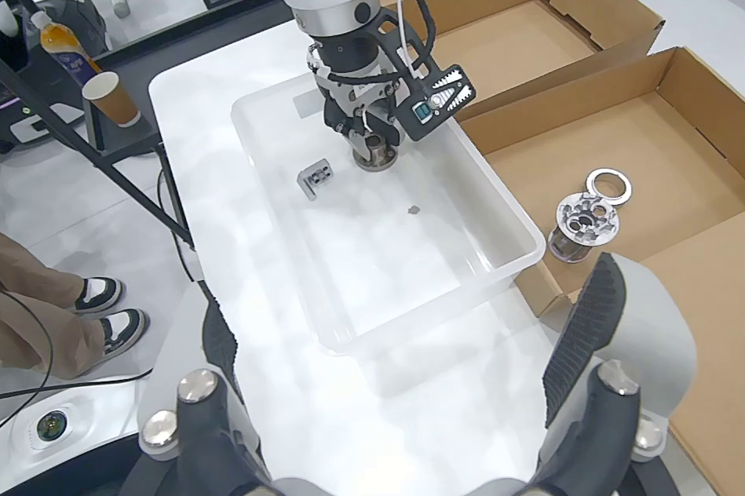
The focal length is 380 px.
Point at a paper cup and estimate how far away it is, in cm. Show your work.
Pixel: (104, 91)
Edge pixels: (94, 76), (125, 126)
Apparent span = sqrt((125 - 94)**2 + (126 - 76)**2) = 59 px
True span ~ 14.7 cm
Depth = focal length * true span / apparent span = 380 * 14.7 / 59 = 94.7 cm
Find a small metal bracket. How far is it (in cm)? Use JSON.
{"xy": [318, 172], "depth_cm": 44.2}
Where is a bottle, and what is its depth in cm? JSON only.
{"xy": [60, 42], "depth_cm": 82.5}
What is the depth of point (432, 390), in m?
0.342
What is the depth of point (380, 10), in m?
0.314
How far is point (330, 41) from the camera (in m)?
0.316
